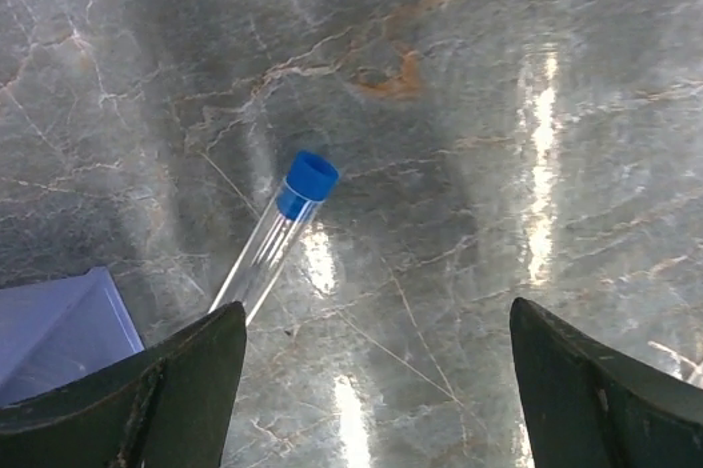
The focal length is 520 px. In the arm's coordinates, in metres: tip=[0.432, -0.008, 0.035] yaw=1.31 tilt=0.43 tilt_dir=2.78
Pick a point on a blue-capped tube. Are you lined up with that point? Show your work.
Blue-capped tube: pixel (312, 178)
Going straight down, the gripper lands at: (375, 275)
Error right in the picture ≈ -0.016 m
Error up in the picture ≈ 0.037 m
Picture right, in the arm's axes = (cos(yaw), sin(yaw)) = (cos(1.31), sin(1.31)) = (0.258, 0.966)
Picture up, in the arm's axes = (-sin(yaw), cos(yaw)) = (-0.966, 0.258)
Move = error right × picture right + error up × picture up = -0.016 × (0.258, 0.966) + 0.037 × (-0.966, 0.258) = (-0.040, -0.006) m
Target = tip + move = (0.432, -0.008) + (-0.040, -0.006) = (0.392, -0.014) m
Length of the move = √((-0.040)² + (-0.006)²) = 0.040 m
Lined up (within 0.02 m)? 0.040 ≥ 0.02, so no
